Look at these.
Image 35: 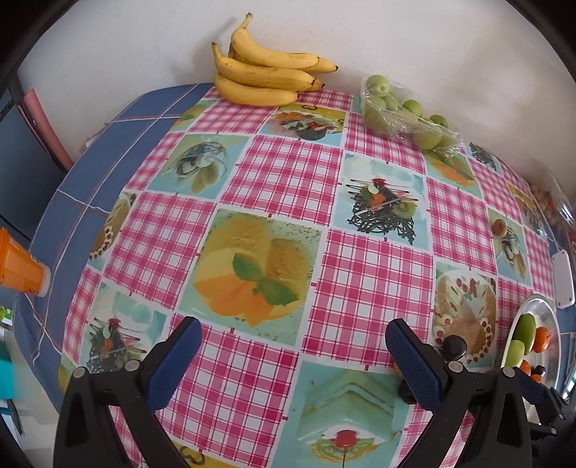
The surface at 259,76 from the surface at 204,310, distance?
0.351 m
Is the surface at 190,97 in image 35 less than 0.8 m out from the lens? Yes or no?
yes
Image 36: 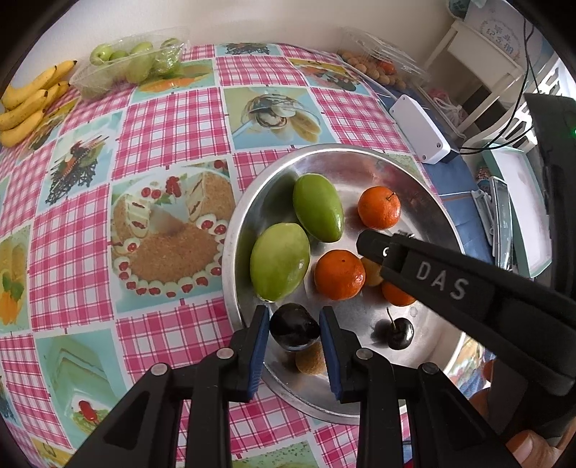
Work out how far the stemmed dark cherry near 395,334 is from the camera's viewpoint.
0.156 m
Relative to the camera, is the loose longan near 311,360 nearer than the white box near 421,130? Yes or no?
yes
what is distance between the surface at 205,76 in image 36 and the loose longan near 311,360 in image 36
0.346 m
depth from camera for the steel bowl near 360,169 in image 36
0.195 m
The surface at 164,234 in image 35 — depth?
0.217 m
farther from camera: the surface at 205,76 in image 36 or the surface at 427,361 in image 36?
the surface at 205,76 in image 36
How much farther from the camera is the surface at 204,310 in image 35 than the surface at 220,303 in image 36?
0.038 m
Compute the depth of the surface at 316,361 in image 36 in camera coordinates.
0.132 m
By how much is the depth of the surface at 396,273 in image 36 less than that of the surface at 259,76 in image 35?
0.205 m
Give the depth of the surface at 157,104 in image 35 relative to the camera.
0.351 m
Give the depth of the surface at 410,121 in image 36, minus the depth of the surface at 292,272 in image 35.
0.054 m
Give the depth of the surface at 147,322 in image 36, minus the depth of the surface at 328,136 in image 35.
-0.149 m
